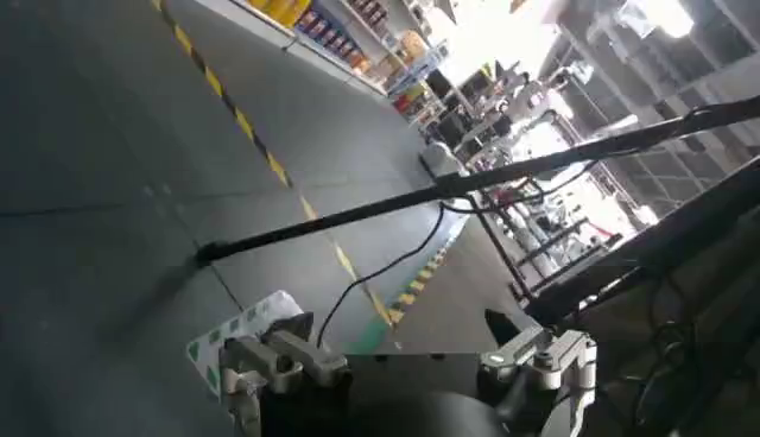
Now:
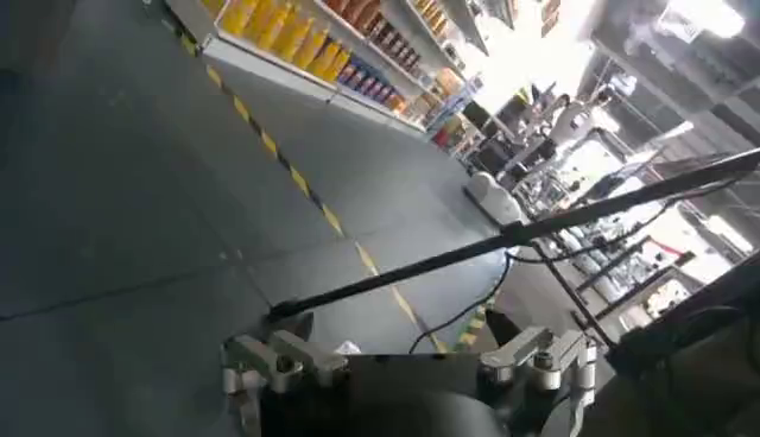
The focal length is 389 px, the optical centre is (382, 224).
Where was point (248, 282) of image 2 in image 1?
[176, 220]
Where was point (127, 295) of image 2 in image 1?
[26, 218]
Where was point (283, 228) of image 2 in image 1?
[221, 171]
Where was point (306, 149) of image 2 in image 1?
[256, 94]
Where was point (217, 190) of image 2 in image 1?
[148, 122]
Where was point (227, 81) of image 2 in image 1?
[169, 7]
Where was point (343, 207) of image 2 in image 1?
[291, 158]
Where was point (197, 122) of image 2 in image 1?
[129, 46]
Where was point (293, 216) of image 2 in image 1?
[234, 160]
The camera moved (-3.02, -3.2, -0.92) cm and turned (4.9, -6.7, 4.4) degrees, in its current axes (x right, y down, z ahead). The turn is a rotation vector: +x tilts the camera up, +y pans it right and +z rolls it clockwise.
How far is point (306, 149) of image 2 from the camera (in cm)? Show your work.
Same point in image 1: (256, 94)
Lens distortion: small
Without the rotation = (256, 94) rotated by (-4.9, 6.7, -4.4) degrees = (299, 141)
Shift in y = 141 - 149 = -8 px, too small to triangulate
Estimated depth ≈ 151.2 cm
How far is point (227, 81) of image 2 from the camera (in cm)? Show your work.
Same point in image 1: (169, 7)
Lens distortion: small
Without the rotation = (169, 7) rotated by (-4.9, 6.7, -4.4) degrees = (219, 73)
Shift in x = 219 - 227 = -8 px, too small to triangulate
Estimated depth ≈ 141.6 cm
